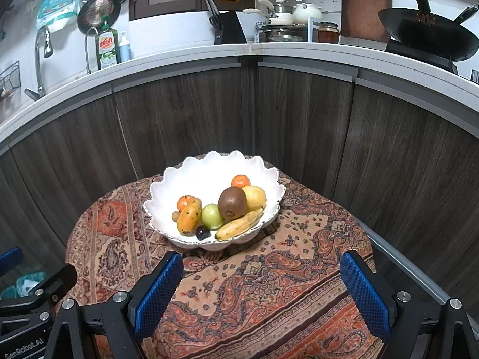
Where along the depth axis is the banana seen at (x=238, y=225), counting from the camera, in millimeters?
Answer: ~369mm
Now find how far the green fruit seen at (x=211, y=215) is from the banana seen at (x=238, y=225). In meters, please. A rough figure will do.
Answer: ~0.06m
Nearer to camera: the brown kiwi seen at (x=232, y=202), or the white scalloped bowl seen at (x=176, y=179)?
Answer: the brown kiwi
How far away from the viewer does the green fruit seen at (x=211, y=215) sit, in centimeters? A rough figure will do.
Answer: ~38cm
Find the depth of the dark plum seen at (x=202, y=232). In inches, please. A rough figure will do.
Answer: ~15in
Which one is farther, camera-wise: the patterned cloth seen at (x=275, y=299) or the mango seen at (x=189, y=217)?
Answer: the mango
